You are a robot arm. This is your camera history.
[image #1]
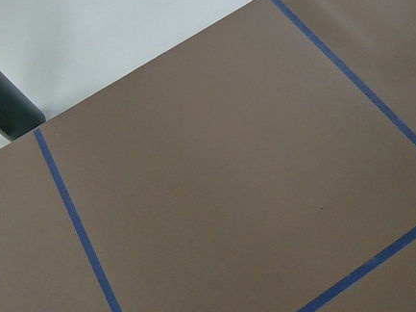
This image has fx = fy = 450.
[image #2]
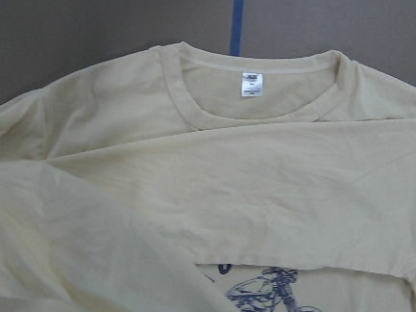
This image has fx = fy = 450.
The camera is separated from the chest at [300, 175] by 43.6 cm.
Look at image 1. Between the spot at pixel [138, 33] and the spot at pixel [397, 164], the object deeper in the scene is the spot at pixel [138, 33].
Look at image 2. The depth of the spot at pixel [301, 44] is 45.0 cm.
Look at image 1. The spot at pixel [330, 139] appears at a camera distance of 55.4 cm.
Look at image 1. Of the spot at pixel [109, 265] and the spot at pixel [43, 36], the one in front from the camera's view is the spot at pixel [109, 265].
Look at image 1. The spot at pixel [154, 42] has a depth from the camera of 80.8 cm.
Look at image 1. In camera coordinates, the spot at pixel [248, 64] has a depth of 62.4 cm.
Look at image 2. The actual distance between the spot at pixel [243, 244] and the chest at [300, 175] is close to 8.6 cm.
